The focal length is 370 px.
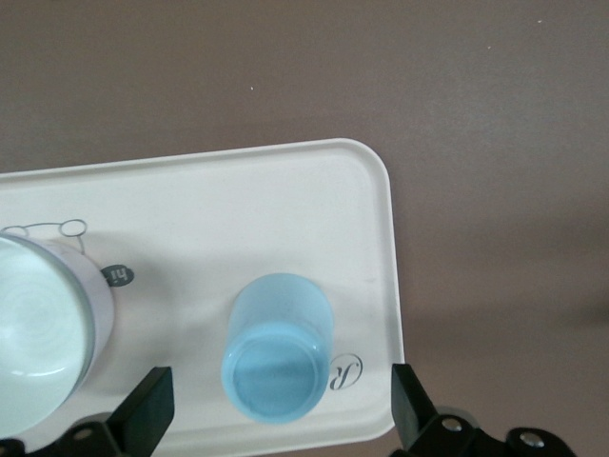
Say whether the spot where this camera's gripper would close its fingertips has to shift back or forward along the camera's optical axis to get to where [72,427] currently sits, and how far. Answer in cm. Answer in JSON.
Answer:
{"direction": "back", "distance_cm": 5.9}

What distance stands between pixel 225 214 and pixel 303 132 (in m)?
0.080

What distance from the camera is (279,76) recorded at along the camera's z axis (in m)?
0.256

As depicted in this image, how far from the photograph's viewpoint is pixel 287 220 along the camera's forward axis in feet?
0.863

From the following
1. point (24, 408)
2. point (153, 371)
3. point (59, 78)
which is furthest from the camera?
point (59, 78)

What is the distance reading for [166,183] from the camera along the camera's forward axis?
10.14 inches

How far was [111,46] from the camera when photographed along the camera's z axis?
0.818 ft

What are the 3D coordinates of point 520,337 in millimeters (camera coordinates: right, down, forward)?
(164, 80, 281)

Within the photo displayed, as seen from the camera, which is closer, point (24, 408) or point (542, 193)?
point (24, 408)

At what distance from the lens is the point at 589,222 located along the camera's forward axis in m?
0.275

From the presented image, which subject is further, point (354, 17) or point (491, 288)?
point (491, 288)

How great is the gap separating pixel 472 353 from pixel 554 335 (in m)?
0.065

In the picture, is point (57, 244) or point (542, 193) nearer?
point (57, 244)

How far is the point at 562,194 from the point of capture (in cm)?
27.2

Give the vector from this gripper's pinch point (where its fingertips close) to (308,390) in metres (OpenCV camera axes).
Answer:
(0.011, 0.018, 0.022)

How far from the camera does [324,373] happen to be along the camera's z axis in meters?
0.188

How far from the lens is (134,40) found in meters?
0.250

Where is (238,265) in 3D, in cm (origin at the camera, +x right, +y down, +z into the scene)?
(-4.9, 2.3, 26.4)

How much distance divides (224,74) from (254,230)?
11.0cm

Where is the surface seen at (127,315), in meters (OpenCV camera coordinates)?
(-0.130, 0.060, 0.264)

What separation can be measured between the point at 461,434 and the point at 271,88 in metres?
0.231

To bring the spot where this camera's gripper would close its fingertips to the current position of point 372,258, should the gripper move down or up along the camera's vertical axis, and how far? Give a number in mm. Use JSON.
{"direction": "up", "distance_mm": 44}

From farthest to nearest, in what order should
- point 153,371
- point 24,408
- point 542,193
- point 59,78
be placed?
point 542,193 → point 59,78 → point 24,408 → point 153,371

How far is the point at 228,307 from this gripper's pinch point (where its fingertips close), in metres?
0.113

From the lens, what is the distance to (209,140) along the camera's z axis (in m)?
0.258

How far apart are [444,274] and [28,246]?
0.270 m

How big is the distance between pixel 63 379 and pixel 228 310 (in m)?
0.111
